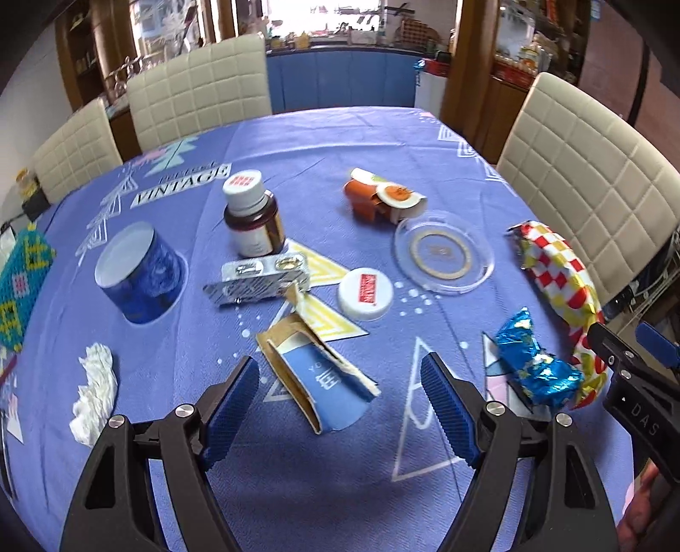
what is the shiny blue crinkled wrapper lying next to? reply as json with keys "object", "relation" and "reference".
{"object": "shiny blue crinkled wrapper", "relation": "next to", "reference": "red, white and yellow patterned packet"}
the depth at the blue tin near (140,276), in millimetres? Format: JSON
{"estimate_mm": 156}
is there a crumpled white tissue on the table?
yes, there's a crumpled white tissue on the left side of the table.
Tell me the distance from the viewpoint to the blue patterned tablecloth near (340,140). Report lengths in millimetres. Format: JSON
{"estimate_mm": 341}
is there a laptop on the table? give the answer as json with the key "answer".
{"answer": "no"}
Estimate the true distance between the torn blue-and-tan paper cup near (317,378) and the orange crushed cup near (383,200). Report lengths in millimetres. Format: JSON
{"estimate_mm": 145}
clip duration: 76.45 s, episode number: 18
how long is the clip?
76.45 s
